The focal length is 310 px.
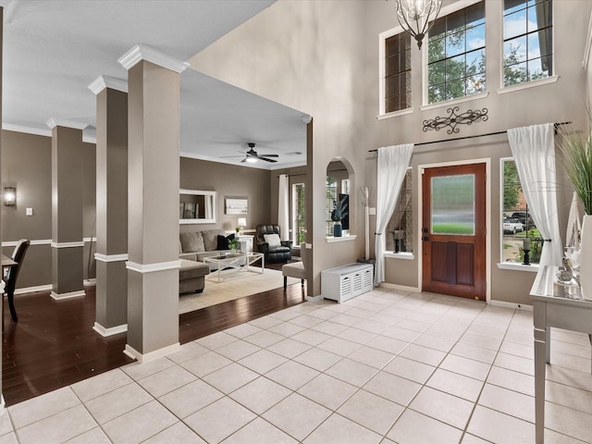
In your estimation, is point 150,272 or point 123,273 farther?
point 123,273

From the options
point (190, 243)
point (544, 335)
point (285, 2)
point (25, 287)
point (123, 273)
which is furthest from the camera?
point (190, 243)

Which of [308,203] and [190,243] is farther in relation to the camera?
[190,243]

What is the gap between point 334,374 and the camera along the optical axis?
2611mm

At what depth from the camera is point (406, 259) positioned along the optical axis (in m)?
5.38

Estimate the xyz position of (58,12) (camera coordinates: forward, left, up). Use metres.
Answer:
(2.28, 1.76, 1.56)

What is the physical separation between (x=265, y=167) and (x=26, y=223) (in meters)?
6.10

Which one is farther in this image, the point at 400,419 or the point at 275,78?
the point at 275,78

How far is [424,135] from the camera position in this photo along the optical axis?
519 centimetres

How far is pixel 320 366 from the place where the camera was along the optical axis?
2738mm

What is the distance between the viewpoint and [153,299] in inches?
114

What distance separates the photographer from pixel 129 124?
116 inches

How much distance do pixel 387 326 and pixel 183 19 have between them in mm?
3687

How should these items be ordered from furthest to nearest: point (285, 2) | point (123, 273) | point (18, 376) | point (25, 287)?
point (25, 287), point (285, 2), point (123, 273), point (18, 376)

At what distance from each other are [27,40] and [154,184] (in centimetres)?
157

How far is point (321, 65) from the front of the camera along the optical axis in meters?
4.92

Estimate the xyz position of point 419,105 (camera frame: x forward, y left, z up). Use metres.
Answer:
(5.26, -2.12, 1.99)

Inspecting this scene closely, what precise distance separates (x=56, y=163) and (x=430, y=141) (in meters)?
6.00

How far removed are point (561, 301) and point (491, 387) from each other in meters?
1.06

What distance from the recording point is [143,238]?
2822 millimetres

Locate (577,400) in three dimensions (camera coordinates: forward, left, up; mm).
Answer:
(2238, -2057, -1307)

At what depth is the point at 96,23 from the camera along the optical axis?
2.41 m

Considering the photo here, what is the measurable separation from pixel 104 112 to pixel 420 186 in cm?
467
